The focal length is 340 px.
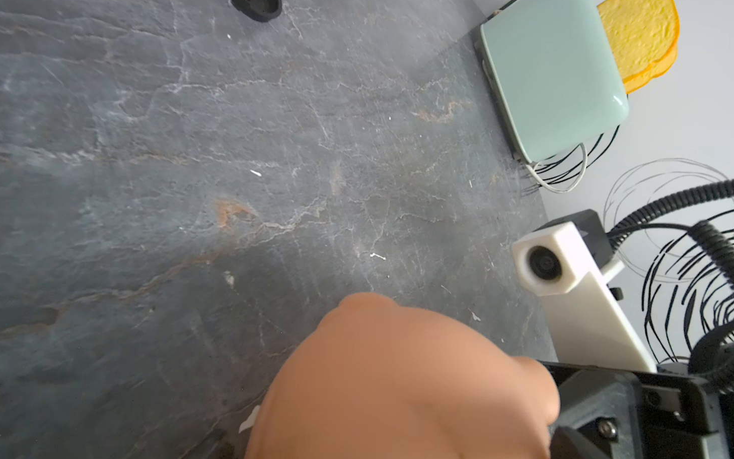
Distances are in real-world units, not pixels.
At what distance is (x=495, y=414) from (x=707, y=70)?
75.1 centimetres

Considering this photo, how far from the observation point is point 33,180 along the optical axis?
11.3 cm

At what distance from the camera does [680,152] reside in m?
0.549

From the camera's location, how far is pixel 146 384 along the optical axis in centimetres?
11.7

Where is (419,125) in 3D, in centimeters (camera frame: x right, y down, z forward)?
(5.2, -9.4, 32.8)

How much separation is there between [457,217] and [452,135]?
103 mm

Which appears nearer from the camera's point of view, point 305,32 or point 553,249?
point 553,249

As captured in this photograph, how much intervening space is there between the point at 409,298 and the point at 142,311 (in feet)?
0.523

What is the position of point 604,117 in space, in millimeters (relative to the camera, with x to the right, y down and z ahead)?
(346, -152, 474)

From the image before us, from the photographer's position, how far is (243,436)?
0.133 meters

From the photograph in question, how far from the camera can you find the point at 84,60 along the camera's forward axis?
13.4cm

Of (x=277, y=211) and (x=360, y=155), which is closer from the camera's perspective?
(x=277, y=211)

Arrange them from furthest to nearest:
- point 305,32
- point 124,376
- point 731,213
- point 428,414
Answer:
point 731,213
point 305,32
point 124,376
point 428,414

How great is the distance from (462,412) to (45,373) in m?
0.117

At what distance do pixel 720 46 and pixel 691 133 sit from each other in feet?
0.434

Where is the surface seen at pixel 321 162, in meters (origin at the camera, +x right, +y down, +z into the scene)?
(-0.027, -0.038, 0.211)

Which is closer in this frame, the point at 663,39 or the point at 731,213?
the point at 663,39

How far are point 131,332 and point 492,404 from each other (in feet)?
0.385

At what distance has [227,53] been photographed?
7.19 inches

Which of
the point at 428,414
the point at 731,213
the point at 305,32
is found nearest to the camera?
the point at 428,414

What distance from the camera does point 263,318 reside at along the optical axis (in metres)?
0.153

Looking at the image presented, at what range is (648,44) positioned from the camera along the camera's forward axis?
1.459 ft

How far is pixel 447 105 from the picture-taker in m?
0.397
